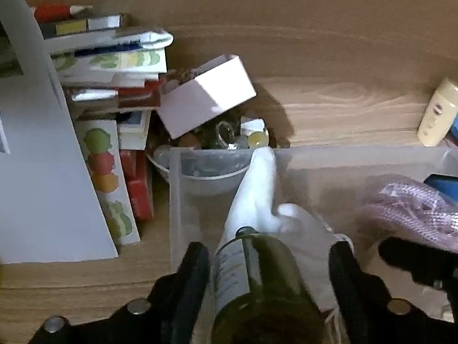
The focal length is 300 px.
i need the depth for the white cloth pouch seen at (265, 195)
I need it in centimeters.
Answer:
~17.0 cm
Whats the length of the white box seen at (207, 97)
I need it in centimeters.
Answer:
~7.1 cm
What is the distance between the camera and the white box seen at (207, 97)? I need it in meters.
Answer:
~0.210 m
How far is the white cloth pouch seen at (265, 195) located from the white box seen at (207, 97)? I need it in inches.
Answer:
~3.5 in
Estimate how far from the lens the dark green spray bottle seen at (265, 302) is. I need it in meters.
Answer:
~0.086 m
